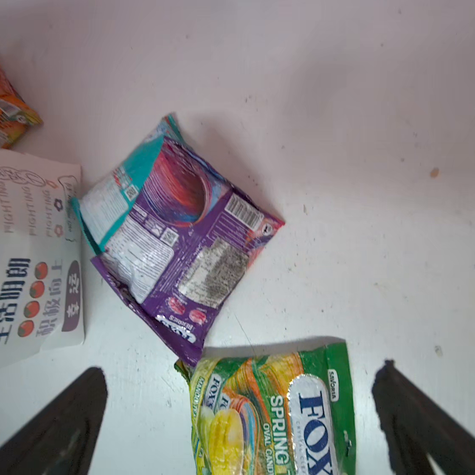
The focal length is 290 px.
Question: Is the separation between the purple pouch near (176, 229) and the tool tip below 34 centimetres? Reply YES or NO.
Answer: YES

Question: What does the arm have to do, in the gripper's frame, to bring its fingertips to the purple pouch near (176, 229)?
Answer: 4.8 centimetres to the left, 3.1 centimetres down, 15.5 centimetres forward

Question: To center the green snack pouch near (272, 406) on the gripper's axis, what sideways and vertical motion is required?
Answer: 3.3 centimetres to the right, 14.9 centimetres down

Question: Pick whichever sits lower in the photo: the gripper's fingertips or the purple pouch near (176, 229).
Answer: the gripper's fingertips

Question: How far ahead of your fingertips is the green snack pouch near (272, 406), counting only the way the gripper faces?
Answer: 8.4 centimetres

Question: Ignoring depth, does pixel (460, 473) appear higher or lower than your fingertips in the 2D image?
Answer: lower

